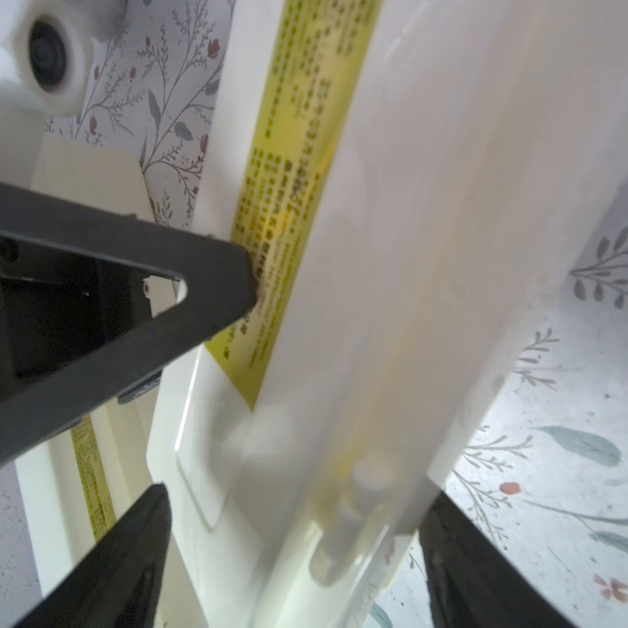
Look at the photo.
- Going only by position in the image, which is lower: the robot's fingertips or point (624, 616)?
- point (624, 616)
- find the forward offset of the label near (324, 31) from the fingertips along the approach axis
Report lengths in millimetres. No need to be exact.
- 28 mm
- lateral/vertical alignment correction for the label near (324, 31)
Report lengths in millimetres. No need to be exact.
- 6 mm right / 103 mm up
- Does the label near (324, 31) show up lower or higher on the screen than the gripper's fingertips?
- higher
